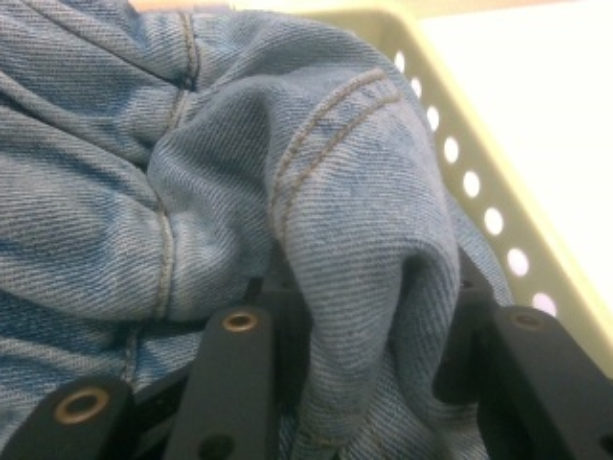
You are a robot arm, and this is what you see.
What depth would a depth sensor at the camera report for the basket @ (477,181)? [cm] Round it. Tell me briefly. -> In this image, the depth of the basket @ (477,181) is roughly 13 cm.
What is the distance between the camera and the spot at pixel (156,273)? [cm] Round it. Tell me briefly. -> The camera sees the spot at pixel (156,273) at a depth of 9 cm.
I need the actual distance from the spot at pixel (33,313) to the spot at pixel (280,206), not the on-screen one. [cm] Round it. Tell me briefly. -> Going straight from the spot at pixel (33,313) to the spot at pixel (280,206) covers 6 cm.
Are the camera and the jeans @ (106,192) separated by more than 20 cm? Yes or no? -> No.
